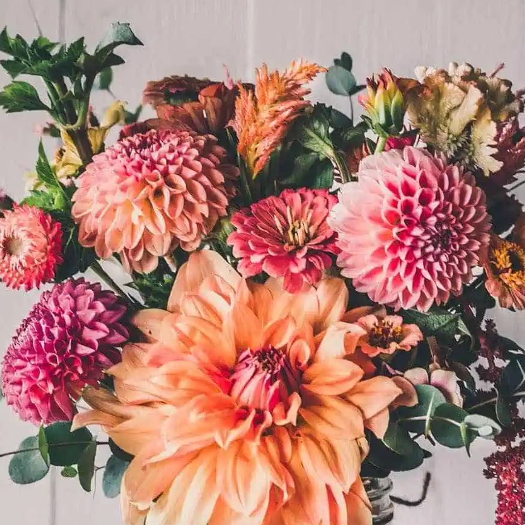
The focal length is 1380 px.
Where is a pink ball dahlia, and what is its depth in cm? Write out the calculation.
Location: (411, 229)
Edge pixels: (398, 151), (421, 309)
Apparent size = sqrt((421 - 398)^2 + (309 - 151)^2) = 160 px
Real size: about 7.2 cm
Distance from the camera = focal length * real size / apparent size = 1380 * 7.2 / 160 = 62.1 cm
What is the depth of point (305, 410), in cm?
64.6
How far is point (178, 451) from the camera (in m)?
0.638
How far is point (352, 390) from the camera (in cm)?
64.3
